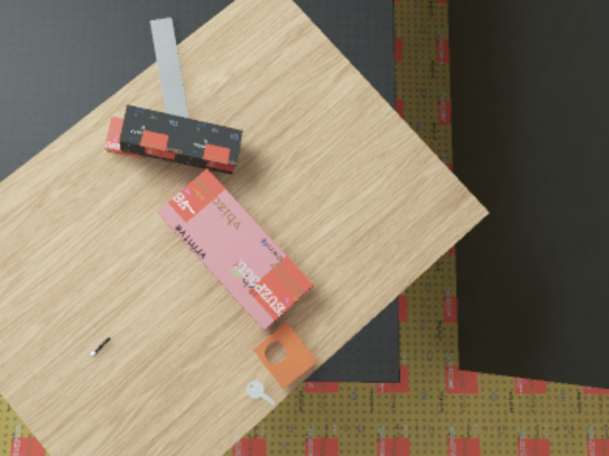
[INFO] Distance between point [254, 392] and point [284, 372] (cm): 4.5
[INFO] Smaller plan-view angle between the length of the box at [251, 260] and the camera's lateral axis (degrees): 47
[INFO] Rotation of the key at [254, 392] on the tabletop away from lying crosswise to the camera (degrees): 38
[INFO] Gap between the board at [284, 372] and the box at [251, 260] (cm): 0.9
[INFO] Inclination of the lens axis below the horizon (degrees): 80
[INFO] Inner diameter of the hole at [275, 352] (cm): 2.7
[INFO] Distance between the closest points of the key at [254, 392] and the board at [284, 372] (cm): 1.6
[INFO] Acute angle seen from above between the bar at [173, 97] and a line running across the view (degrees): 79
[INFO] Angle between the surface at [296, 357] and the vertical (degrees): 90
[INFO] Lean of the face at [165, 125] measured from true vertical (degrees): 80
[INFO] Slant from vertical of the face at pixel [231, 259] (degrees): 90
